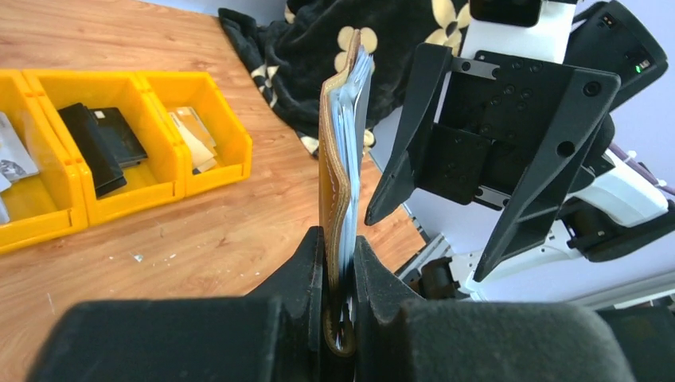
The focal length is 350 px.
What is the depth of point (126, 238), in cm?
42.9
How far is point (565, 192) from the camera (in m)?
0.197
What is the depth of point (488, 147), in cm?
21.7
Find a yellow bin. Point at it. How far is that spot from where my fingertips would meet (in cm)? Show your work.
Where the fingertips would meet: at (341, 237), depth: about 14.9 cm
Yellow bin: at (104, 89), depth: about 45.0 cm
Forward = object depth - fingertip depth = 45.0 - 14.9 = 30.1 cm
Right of the fingertips: about -31.5 cm
Down from the fingertips: about -15.7 cm
Distance = sqrt(forward^2 + right^2 + down^2) = sqrt(30.1^2 + (-31.5)^2 + (-15.7)^2) = 46.3 cm
